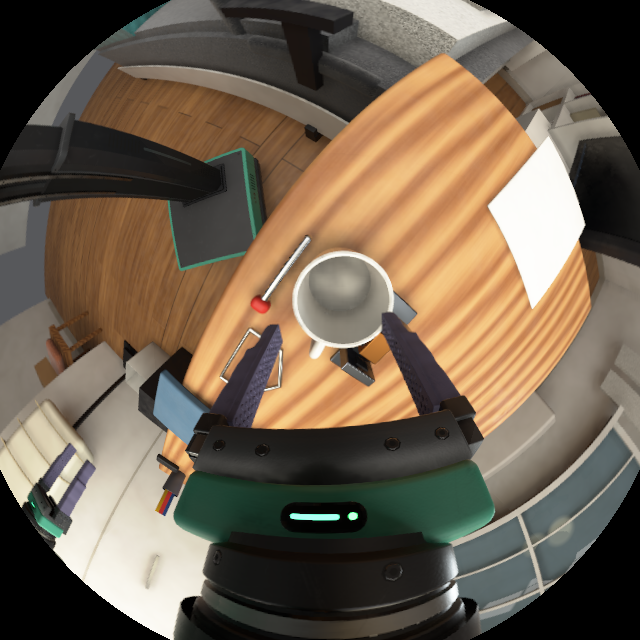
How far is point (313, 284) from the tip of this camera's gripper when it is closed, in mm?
110

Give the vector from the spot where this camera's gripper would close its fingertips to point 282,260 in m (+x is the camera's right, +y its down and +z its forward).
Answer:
(-0.056, -0.082, 0.092)

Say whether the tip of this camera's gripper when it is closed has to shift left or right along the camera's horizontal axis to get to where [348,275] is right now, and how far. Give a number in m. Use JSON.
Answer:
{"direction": "right", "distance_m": 0.027}

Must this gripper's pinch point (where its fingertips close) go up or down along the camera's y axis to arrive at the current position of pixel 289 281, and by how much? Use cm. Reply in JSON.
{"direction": "up", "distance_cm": 5.6}

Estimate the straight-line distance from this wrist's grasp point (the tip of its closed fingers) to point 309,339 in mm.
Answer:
138

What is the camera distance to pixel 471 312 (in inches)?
10.71

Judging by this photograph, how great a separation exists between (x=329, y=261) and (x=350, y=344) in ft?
0.36

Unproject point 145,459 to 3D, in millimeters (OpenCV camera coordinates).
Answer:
(-1287, 1029, 946)

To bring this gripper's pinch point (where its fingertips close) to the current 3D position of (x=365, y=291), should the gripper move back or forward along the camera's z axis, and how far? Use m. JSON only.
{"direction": "forward", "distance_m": 0.097}

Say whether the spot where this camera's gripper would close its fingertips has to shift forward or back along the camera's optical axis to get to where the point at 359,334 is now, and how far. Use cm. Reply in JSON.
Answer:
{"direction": "forward", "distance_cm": 4.1}

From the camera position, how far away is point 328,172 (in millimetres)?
214

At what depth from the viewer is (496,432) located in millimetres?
1139

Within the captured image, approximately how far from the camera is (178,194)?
0.52 m

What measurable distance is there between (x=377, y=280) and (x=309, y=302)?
8.0cm

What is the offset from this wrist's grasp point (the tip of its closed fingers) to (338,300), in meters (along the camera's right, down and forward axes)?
(0.015, -0.031, 0.103)

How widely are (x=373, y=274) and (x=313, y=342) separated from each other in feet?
0.34

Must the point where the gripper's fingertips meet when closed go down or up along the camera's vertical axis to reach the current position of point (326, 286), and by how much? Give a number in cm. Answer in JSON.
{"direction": "up", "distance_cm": 4.8}

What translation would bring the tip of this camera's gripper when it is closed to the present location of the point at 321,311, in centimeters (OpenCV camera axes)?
(-0.7, -1.6, 9.0)

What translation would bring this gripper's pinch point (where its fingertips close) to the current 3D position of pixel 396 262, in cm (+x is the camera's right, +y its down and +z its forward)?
(8.9, -8.0, 8.5)

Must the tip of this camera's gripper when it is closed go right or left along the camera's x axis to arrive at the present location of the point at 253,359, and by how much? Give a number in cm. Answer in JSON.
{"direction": "left", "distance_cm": 4.8}
